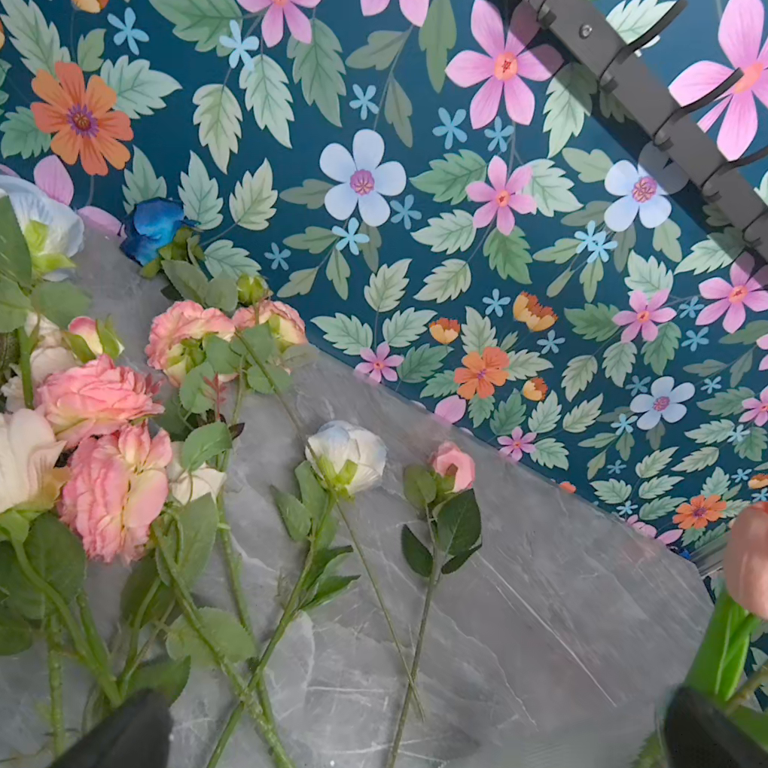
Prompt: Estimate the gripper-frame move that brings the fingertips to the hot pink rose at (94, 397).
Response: 19.4 centimeters left / 3.1 centimeters down / 21.0 centimeters forward

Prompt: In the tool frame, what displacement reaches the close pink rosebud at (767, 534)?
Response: 13.6 centimeters right / 3.8 centimeters down / 9.8 centimeters forward

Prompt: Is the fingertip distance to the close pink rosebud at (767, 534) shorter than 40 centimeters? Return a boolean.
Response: true

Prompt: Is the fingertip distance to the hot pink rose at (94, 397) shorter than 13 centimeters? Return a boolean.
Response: false

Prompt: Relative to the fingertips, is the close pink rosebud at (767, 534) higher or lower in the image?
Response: higher

